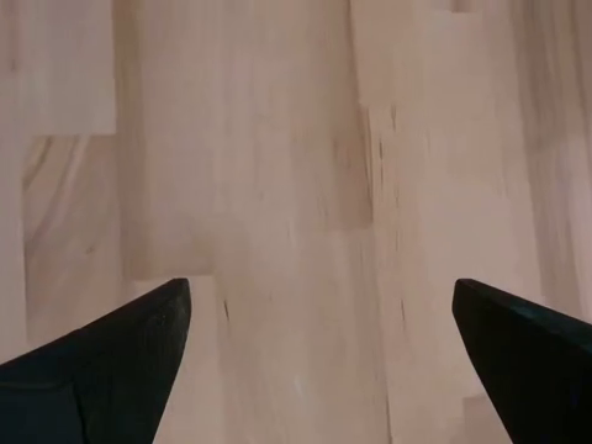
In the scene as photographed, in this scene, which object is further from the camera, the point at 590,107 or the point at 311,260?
the point at 590,107

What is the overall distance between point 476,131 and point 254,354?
7.63 inches

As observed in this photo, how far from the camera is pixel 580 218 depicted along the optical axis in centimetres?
26.6

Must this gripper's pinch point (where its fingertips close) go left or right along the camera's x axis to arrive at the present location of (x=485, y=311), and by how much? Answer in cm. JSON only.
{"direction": "right", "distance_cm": 3.4}

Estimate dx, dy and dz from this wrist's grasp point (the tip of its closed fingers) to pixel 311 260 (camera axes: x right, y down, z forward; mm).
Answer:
(-1, 3, 115)

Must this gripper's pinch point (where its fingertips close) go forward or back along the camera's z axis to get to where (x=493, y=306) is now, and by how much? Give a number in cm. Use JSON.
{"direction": "back", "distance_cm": 2.1}

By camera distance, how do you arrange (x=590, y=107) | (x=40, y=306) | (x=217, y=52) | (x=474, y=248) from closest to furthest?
(x=40, y=306), (x=217, y=52), (x=474, y=248), (x=590, y=107)

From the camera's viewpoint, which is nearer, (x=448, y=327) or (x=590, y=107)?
(x=448, y=327)

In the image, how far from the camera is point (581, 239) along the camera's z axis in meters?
0.26

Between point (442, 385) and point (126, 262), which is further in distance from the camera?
point (442, 385)

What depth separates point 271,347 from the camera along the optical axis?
21.5 cm

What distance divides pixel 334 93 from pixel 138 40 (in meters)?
0.11

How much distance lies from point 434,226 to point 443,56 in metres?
0.11

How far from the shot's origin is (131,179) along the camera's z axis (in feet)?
0.69

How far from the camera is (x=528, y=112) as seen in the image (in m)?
0.27

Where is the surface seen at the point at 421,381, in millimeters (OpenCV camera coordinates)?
(73, 93, 230)

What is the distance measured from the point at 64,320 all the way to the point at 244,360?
0.09 meters

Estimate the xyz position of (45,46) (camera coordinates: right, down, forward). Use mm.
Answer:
(-133, -93, 208)

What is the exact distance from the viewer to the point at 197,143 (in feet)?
0.72

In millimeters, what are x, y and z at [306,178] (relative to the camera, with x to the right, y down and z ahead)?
(6, -25, 229)

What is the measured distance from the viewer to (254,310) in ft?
0.71

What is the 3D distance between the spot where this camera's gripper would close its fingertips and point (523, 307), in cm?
4.6

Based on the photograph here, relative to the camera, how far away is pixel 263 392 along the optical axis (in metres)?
0.21

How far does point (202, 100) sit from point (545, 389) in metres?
0.20

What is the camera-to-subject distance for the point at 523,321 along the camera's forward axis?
0.08 metres

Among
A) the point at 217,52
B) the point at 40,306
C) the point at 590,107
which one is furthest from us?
the point at 590,107

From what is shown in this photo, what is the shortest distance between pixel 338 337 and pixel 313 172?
95 mm
